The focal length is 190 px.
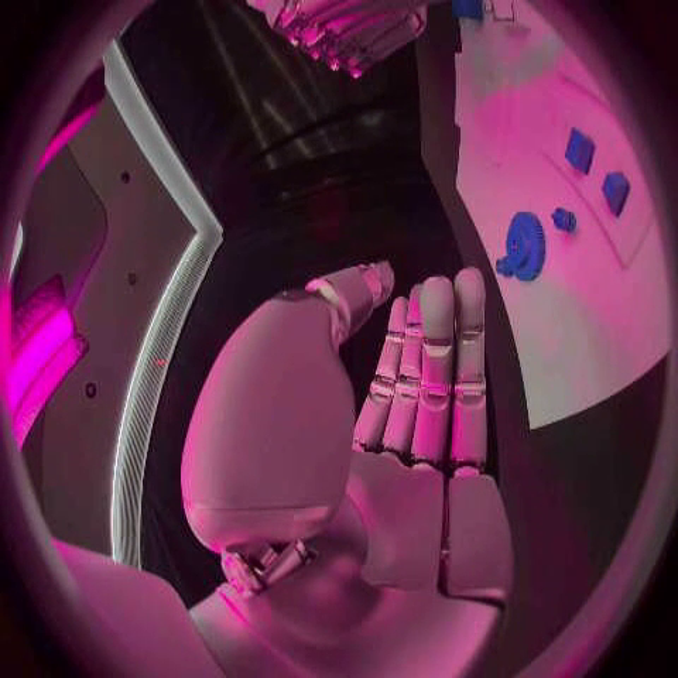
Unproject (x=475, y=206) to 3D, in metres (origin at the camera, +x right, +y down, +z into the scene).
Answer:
(0.214, -0.169, 0.233)

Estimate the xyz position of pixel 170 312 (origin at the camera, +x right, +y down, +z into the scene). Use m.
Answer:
(-1.155, -0.146, 0.988)

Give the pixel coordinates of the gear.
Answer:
(524, 245)

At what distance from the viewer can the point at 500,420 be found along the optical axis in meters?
0.212

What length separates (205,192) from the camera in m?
1.253

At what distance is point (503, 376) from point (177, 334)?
5.103ft

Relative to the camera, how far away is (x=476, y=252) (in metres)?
0.262

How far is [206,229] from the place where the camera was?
48.45 inches

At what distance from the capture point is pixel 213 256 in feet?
4.192

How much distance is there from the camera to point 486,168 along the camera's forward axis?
16.9 centimetres

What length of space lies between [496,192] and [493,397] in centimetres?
23.5

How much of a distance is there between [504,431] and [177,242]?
5.947 feet

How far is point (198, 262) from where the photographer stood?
3.843ft

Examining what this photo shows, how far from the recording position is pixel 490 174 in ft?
0.535
